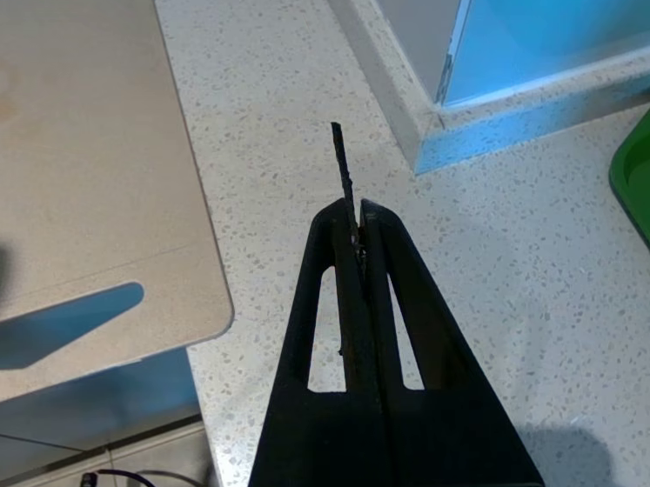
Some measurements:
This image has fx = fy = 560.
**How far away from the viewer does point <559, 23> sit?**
0.321 metres

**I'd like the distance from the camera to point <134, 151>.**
0.379 metres

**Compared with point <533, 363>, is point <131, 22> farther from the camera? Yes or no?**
yes

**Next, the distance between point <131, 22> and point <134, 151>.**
0.126 metres

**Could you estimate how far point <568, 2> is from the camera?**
0.308 metres

